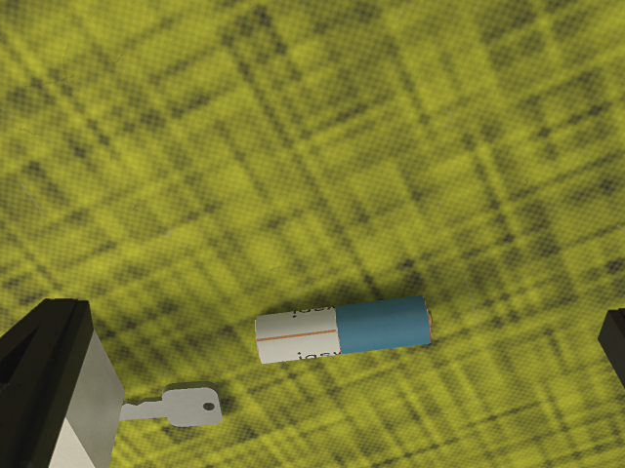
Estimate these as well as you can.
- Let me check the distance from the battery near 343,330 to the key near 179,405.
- 6.7 centimeters.
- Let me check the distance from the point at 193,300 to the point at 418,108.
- 8.7 centimeters.
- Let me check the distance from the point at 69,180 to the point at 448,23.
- 10.4 centimeters.
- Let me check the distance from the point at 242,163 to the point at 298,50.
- 3.4 centimeters.
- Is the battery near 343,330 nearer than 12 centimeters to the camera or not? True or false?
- False.
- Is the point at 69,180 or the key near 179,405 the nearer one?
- The point at 69,180.
